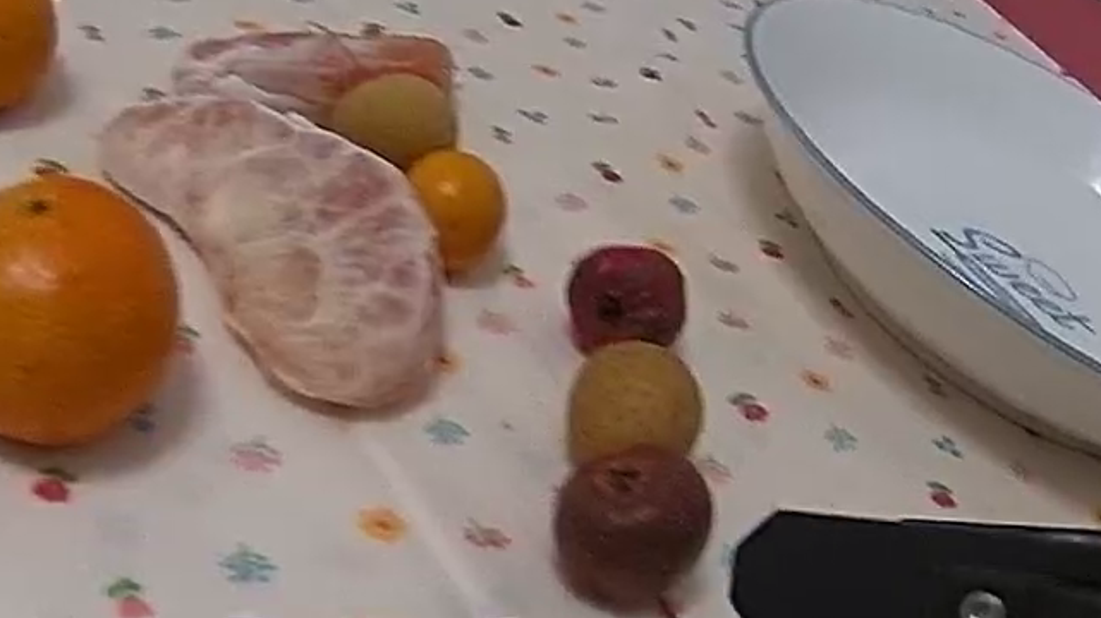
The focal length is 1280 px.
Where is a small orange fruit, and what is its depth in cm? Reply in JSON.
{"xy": [459, 205], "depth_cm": 25.5}
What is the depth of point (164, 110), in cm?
25.9
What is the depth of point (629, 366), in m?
0.219
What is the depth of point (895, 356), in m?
0.288
